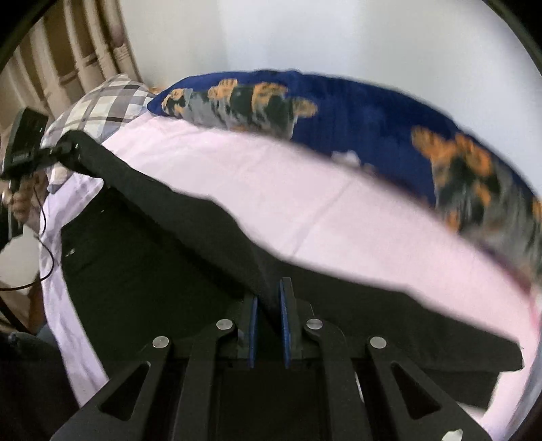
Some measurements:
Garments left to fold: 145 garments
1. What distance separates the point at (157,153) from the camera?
It's 14.3 inches away.
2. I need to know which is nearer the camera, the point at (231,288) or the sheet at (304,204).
The point at (231,288) sits closer.
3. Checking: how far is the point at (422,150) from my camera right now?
It's 7.4 inches away.
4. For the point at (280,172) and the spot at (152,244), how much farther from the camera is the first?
Roughly 3.7 inches.
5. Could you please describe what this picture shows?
A large dark piece of fabric is spread over a pale surface, with a navy patterned cloth behind it and robot grippers in view.
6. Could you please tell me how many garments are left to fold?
145 garments
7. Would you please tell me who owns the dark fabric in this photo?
I'm afraid I can't tell from the photo who owns it.
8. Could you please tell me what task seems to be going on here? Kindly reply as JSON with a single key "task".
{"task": "handling or spreading out a dark piece of fabric"}
